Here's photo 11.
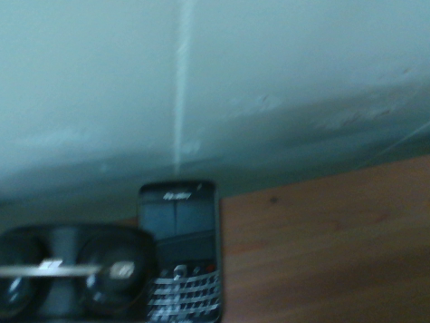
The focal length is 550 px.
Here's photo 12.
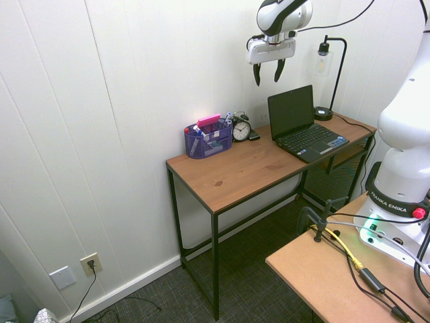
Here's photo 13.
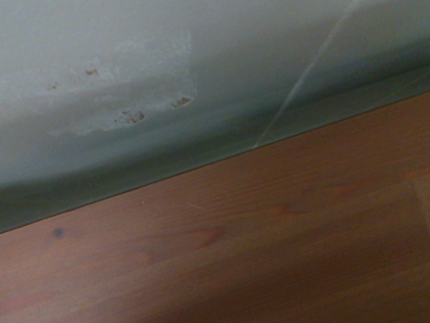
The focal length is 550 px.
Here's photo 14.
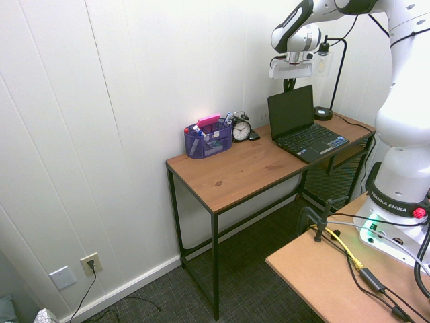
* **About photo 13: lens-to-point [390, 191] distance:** 30.4 cm.
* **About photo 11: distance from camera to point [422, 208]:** 42.1 cm.
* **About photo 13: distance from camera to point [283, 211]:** 30.2 cm.
